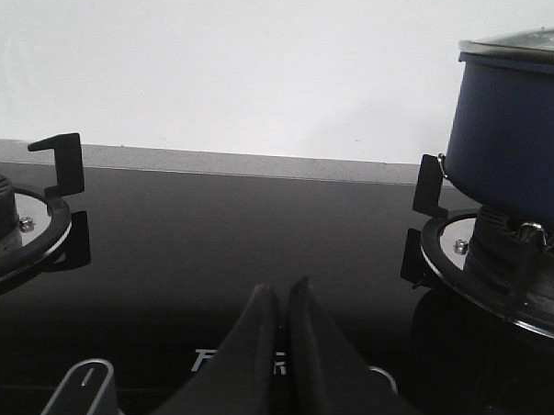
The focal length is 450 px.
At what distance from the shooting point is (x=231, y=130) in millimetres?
544

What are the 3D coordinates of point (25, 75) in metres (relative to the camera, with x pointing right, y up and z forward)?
(-0.283, 0.148, 0.513)

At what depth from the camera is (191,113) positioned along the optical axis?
21.04 inches

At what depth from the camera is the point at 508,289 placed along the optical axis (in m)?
0.273

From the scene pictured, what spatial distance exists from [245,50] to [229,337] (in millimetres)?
468

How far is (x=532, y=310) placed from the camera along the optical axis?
0.264m

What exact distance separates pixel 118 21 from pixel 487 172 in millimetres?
415

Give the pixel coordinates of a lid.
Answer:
(527, 44)

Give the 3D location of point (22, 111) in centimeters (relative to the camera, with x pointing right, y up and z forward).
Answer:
(-29.4, 11.1, 53.0)

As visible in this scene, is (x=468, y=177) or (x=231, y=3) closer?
(x=468, y=177)

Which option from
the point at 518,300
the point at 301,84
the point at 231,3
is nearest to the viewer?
the point at 518,300

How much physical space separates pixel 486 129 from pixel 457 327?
0.116 meters

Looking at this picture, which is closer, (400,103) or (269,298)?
(269,298)

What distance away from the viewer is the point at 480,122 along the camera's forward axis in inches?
10.50

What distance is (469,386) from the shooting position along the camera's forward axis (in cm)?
22.5

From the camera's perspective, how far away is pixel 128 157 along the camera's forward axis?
0.514 m

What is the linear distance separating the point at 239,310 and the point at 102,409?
0.413ft

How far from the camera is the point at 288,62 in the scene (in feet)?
1.686
